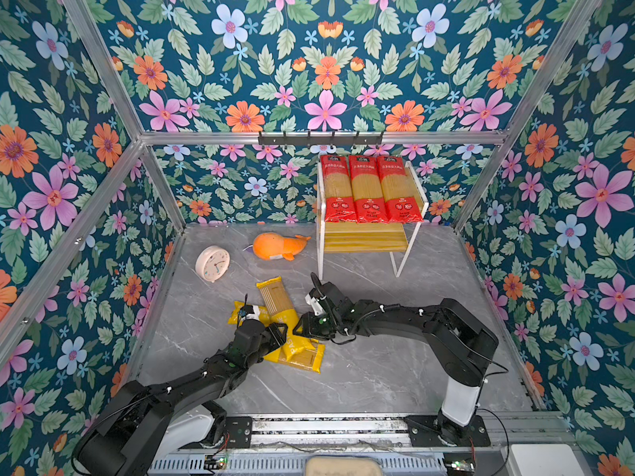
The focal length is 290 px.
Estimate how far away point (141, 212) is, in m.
1.009
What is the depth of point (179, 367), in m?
0.876
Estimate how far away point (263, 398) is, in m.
0.818
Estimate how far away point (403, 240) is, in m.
0.968
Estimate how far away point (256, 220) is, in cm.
125.3
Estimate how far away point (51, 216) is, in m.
0.659
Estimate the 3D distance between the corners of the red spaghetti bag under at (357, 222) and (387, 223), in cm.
8.1
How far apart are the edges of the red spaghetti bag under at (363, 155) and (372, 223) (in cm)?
26.6
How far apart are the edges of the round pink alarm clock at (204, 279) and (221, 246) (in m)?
0.130
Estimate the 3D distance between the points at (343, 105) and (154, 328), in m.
0.939
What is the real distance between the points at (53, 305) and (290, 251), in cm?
68.5
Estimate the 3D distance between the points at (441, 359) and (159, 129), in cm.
101.4
